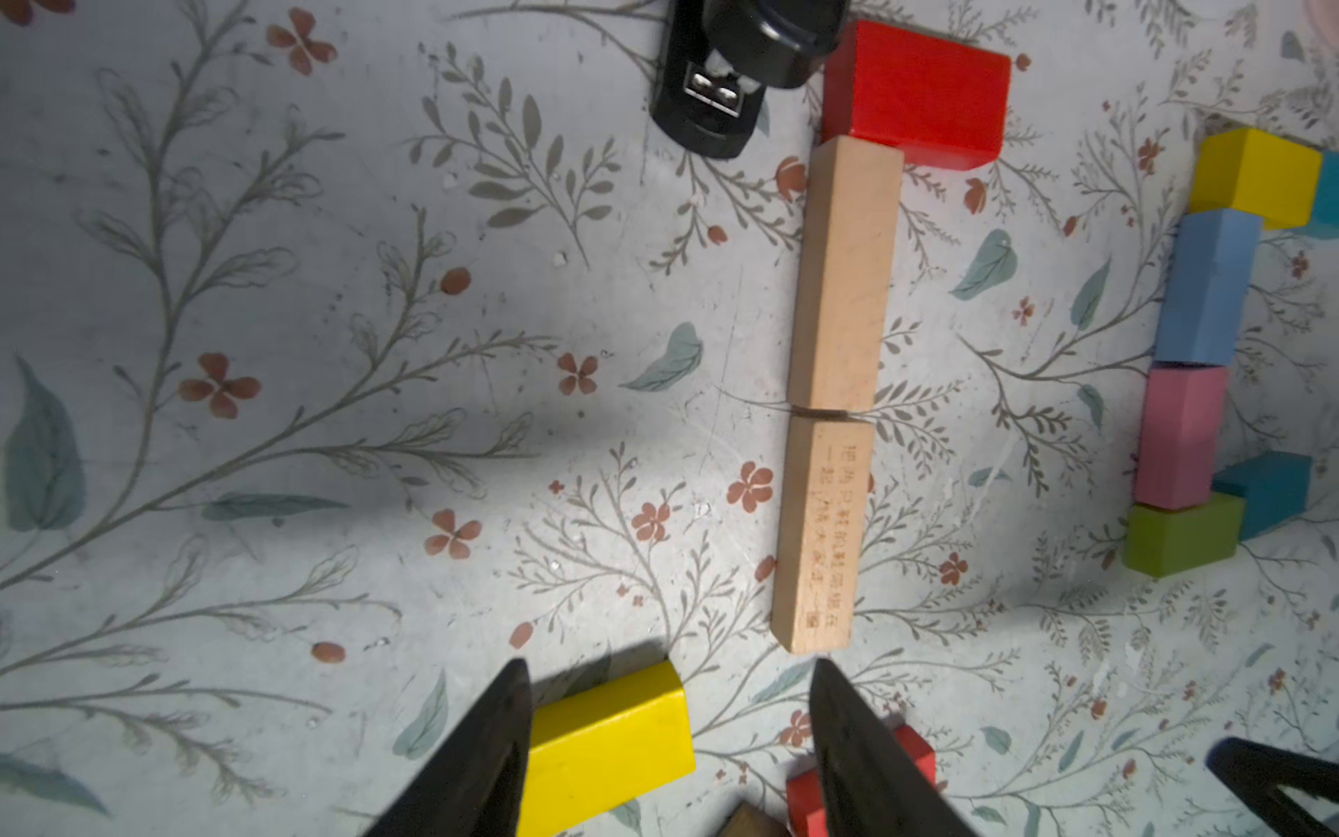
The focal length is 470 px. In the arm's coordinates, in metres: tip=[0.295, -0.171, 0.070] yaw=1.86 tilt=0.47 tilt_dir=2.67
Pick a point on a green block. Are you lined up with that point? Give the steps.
Green block: pixel (1174, 542)
Where the gripper would land: (610, 567)
Offset right in the picture ≈ 0.262 m
Offset up in the picture ≈ -0.021 m, ignoring height (the point only appears above the landing spot because of the viewpoint)
Picture right, in the arm's axes = (cos(yaw), sin(yaw)) = (cos(1.86), sin(1.86)) = (-0.285, 0.958)
Picture up, in the arm's axes = (-sin(yaw), cos(yaw)) = (-0.958, -0.285)
Move = offset right × picture right + offset up × picture up = 0.262 × (-0.285, 0.958) + (-0.021) × (-0.958, -0.285) = (-0.055, 0.257) m
New position = tip + move = (0.295, -0.171) + (-0.055, 0.257) = (0.240, 0.086) m
Length of the move = √((-0.055)² + 0.257²) = 0.263 m
Lined up (within 0.02 m)? 0.263 ≥ 0.02, so no
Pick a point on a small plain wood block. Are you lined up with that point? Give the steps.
Small plain wood block: pixel (830, 446)
Where the gripper would land: (610, 567)
Offset right in the picture ≈ 0.069 m
Offset up in the picture ≈ 0.034 m
Picture right, in the arm's axes = (cos(yaw), sin(yaw)) = (cos(1.86), sin(1.86)) = (-0.285, 0.958)
Picture up, in the arm's axes = (-sin(yaw), cos(yaw)) = (-0.958, -0.285)
Move = offset right × picture right + offset up × picture up = 0.069 × (-0.285, 0.958) + 0.034 × (-0.958, -0.285) = (-0.052, 0.056) m
New position = tip + move = (0.295, -0.171) + (-0.052, 0.056) = (0.243, -0.115) m
Length of the move = √((-0.052)² + 0.056²) = 0.076 m
Lined up (within 0.02 m)? 0.076 ≥ 0.02, so no
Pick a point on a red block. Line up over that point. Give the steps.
Red block: pixel (913, 91)
Where the gripper would land: (610, 567)
Offset right in the picture ≈ 0.089 m
Offset up in the picture ≈ 0.133 m
Picture right, in the arm's axes = (cos(yaw), sin(yaw)) = (cos(1.86), sin(1.86)) = (-0.285, 0.958)
Picture up, in the arm's axes = (-sin(yaw), cos(yaw)) = (-0.958, -0.285)
Move = offset right × picture right + offset up × picture up = 0.089 × (-0.285, 0.958) + 0.133 × (-0.958, -0.285) = (-0.153, 0.047) m
New position = tip + move = (0.295, -0.171) + (-0.153, 0.047) = (0.142, -0.124) m
Length of the move = √((-0.153)² + 0.047²) = 0.160 m
Already lined up (within 0.02 m)? 0.160 ≥ 0.02, so no
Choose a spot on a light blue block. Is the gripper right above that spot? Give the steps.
Light blue block: pixel (1220, 236)
Where the gripper would land: (610, 567)
Offset right in the picture ≈ 0.256 m
Offset up in the picture ≈ 0.106 m
Picture right, in the arm's axes = (cos(yaw), sin(yaw)) = (cos(1.86), sin(1.86)) = (-0.285, 0.958)
Picture up, in the arm's axes = (-sin(yaw), cos(yaw)) = (-0.958, -0.285)
Move = offset right × picture right + offset up × picture up = 0.256 × (-0.285, 0.958) + 0.106 × (-0.958, -0.285) = (-0.175, 0.215) m
New position = tip + move = (0.295, -0.171) + (-0.175, 0.215) = (0.120, 0.044) m
Length of the move = √((-0.175)² + 0.215²) = 0.277 m
Lined up (within 0.02 m)? 0.277 ≥ 0.02, so no
